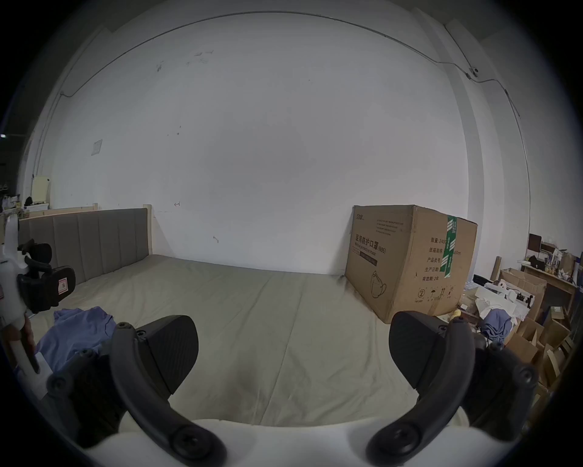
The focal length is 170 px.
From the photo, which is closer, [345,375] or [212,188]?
[345,375]

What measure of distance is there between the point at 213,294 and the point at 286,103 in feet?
4.22

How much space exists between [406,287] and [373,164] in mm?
890

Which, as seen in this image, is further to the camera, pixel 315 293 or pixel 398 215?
pixel 315 293

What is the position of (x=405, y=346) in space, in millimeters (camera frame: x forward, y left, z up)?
(61, -57, -56)

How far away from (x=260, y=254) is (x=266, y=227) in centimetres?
18.7

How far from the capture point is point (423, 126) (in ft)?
3.40

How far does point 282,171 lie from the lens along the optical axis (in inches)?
42.77

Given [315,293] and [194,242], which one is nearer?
[315,293]

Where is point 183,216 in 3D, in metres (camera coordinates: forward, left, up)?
(1.094, 0.776, 0.126)

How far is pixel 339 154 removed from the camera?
1080 mm

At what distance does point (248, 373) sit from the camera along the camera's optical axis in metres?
0.34

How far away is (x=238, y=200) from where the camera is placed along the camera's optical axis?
1.10 m

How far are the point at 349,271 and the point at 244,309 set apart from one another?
0.76m

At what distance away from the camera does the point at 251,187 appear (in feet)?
3.58

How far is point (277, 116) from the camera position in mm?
1027

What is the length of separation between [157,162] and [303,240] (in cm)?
129.9

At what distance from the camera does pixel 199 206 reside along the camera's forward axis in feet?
3.58

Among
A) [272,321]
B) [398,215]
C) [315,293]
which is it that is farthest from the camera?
[315,293]

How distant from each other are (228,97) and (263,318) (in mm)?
1441

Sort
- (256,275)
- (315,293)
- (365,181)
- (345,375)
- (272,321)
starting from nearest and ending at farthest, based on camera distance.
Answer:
1. (345,375)
2. (272,321)
3. (315,293)
4. (256,275)
5. (365,181)

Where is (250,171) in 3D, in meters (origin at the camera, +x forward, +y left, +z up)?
(1.077, 0.266, 0.415)

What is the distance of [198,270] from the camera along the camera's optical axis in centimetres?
95.5
